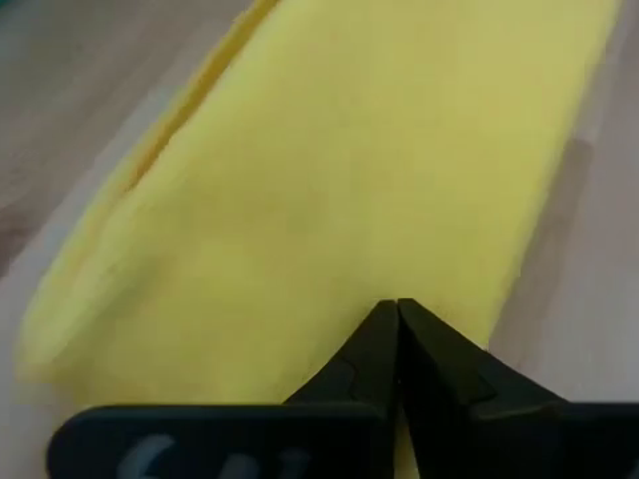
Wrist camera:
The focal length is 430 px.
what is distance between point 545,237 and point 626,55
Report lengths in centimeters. Around 9.2 centimeters.
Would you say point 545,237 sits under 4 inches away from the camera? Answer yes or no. no
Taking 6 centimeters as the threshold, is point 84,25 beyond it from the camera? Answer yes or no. yes
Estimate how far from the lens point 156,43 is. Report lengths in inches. Point 156,43 sits about 5.3 inches away.
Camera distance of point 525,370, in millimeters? Estimated at 116 millimeters.
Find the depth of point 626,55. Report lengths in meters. It's 0.159 meters away.
